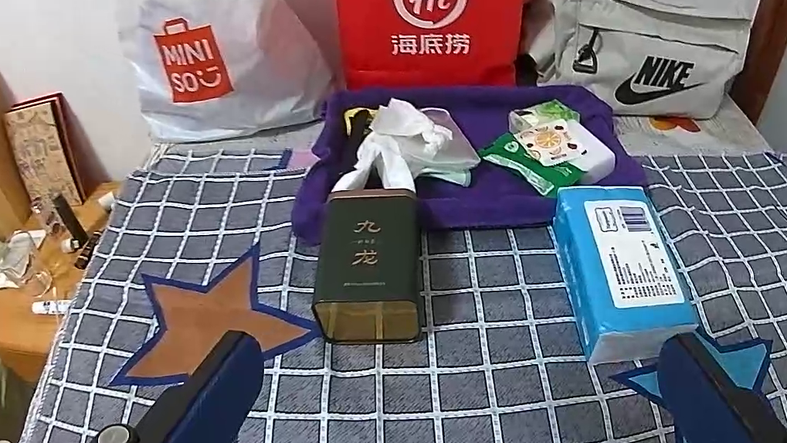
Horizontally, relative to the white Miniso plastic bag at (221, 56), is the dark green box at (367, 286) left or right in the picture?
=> Right
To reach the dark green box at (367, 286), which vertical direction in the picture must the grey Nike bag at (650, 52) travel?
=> Down
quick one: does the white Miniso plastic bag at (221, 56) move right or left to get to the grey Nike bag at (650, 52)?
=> Right
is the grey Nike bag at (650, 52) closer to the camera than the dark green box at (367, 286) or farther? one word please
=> Farther
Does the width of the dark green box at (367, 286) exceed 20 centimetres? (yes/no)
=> No
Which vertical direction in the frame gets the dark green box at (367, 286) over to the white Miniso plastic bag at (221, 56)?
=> Up
